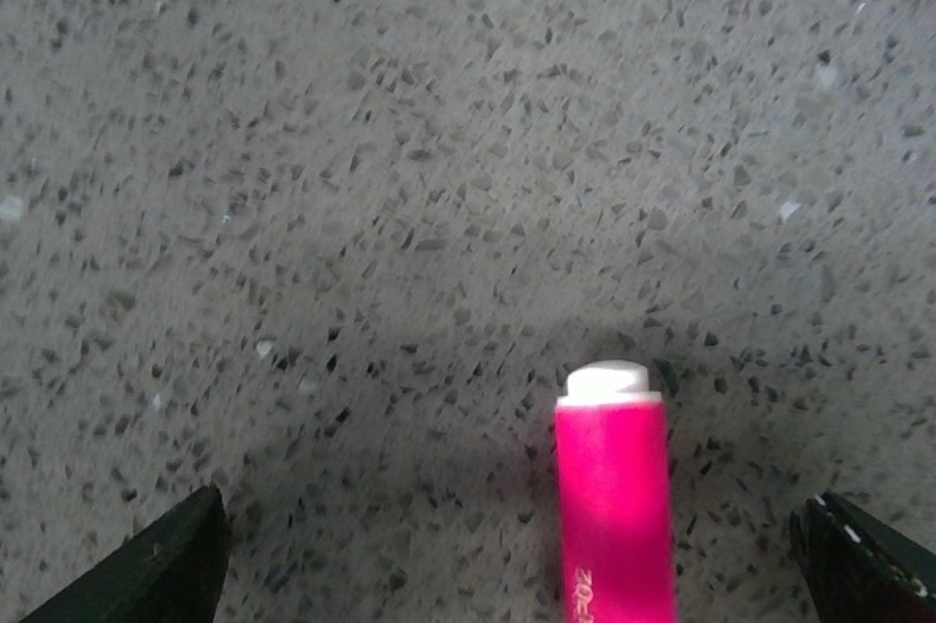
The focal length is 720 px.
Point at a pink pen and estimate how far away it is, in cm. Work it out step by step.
Location: (619, 554)
Edge pixels: (561, 548), (670, 542)
Span in the image = sqrt((670 - 561)^2 + (548 - 542)^2) = 109 px
Actual span ≈ 1.4 cm
Depth = focal length * actual span / span in the image = 720 * 1.4 / 109 = 9.2 cm
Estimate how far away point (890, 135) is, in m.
0.109
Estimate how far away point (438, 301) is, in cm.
10.7
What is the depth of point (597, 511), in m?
0.090
